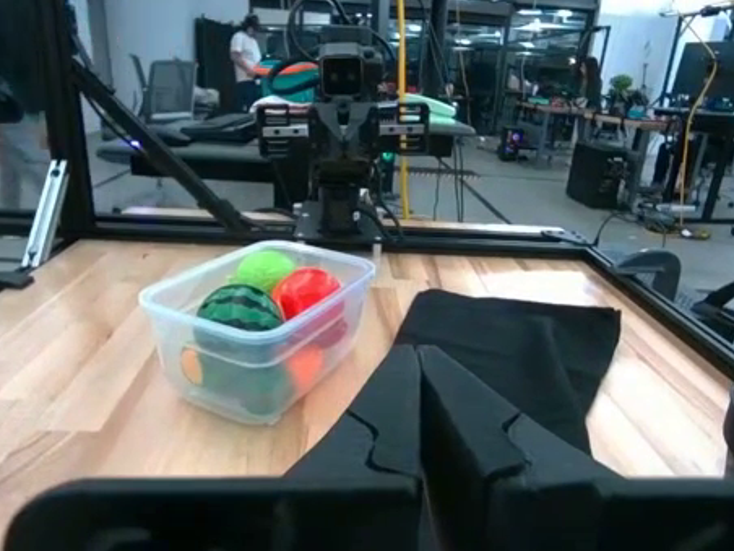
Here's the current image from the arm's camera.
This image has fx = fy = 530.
Distance of the spot at (x=25, y=229) from the lens? Answer in centimetres. Tell me briefly. -> 72.3 cm.
Depth to the spot at (x=423, y=527), please. Answer in centimetres. Tell me briefly. -> I'd estimate 29.8 cm.
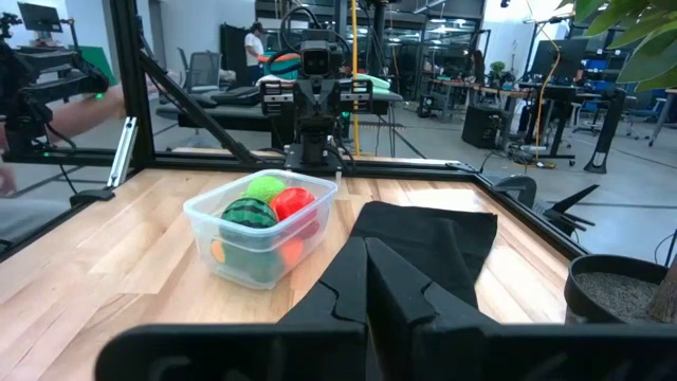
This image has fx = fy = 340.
Distance of the spot at (x=479, y=278) from the lens? Answer in centimetres. Tell me briefly. -> 42.4 cm.
Depth to the spot at (x=562, y=182), please. Answer in centimetres. Tell me briefly. -> I'd estimate 351.4 cm.
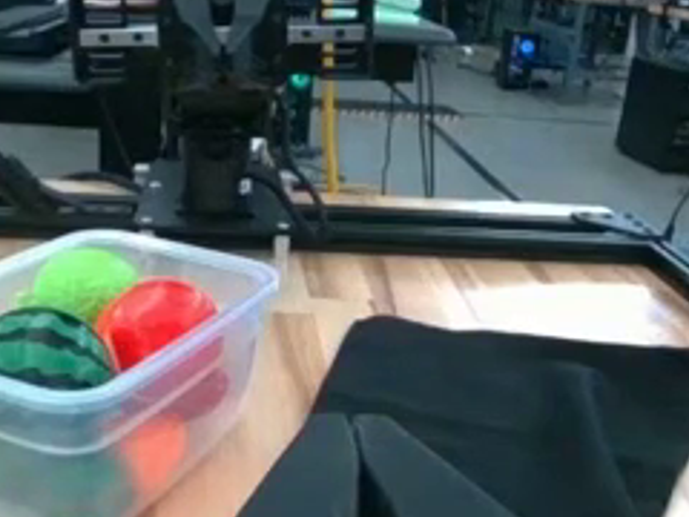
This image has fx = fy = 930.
Distance of the spot at (x=239, y=239) from the lens? Answer in centimetres. Tell me briefly. -> 73.5 cm.
Depth to the spot at (x=541, y=417), please. Answer in centimetres. Tell me briefly. -> I'd estimate 50.7 cm.
